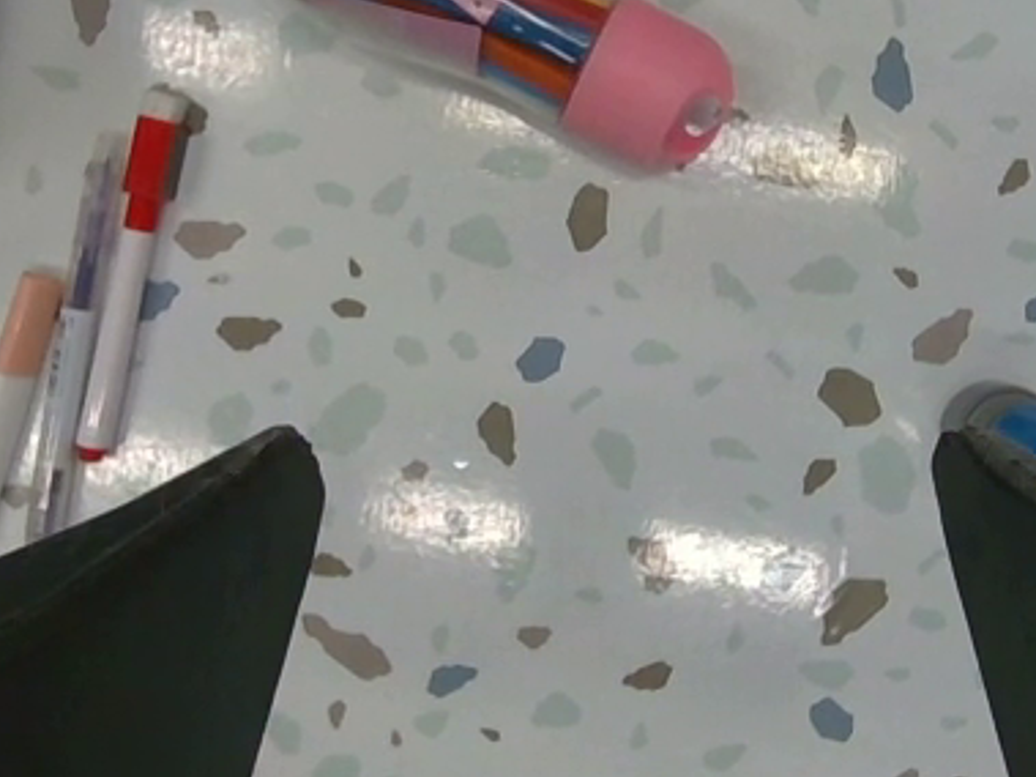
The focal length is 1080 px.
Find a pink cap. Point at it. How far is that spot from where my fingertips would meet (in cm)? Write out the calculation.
Where the fingertips would meet: at (623, 441), depth ≈ 14.9 cm
Pink cap: at (651, 102), depth ≈ 28.7 cm
Ahead = object depth - fingertip depth = 28.7 - 14.9 = 13.8 cm
Right of the fingertips ≈ 0.6 cm
Down from the fingertips ≈ -7.4 cm
Total distance = √(ahead² + right² + down²) = √(13.8² + 0.6² + (-7.4)²) = 15.7 cm
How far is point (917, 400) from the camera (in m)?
0.34
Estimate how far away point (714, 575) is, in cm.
33.5
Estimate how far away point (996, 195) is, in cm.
33.2
